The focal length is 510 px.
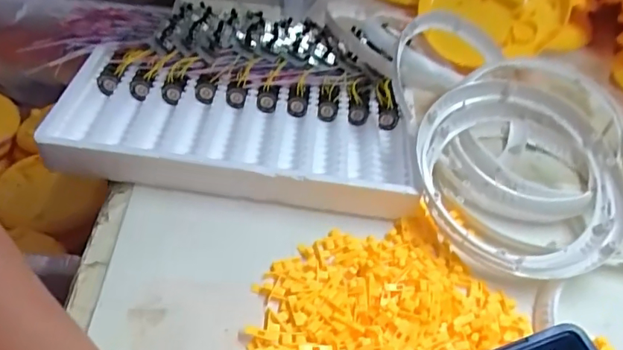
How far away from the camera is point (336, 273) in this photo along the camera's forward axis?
1.391ft

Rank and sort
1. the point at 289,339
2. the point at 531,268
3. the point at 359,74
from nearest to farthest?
the point at 289,339 → the point at 531,268 → the point at 359,74

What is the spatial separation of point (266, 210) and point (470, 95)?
0.23m

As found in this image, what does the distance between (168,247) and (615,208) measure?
0.40m

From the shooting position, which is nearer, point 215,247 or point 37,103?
point 215,247

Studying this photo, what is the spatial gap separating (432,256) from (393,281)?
0.05 metres

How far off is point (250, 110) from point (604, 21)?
21.02 inches

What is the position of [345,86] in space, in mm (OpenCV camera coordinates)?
(37, -97, 566)

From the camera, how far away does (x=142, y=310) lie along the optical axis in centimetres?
38.1

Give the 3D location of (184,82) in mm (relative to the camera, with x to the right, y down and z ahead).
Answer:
(-135, -99, 547)

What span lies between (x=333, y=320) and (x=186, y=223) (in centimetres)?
15.5

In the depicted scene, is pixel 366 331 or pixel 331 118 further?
pixel 331 118

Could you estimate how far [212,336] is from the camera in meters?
0.37

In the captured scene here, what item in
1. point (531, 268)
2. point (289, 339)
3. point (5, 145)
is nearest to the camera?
point (289, 339)

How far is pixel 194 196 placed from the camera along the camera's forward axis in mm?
461

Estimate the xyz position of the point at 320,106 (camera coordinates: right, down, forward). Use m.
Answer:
(0.009, -0.073, 0.549)

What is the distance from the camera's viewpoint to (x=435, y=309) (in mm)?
397

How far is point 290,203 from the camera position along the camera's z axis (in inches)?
18.28

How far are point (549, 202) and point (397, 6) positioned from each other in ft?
1.26

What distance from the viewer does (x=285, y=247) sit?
0.44 meters

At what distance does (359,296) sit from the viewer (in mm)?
402

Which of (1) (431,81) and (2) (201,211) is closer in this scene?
(2) (201,211)

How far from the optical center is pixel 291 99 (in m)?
0.55
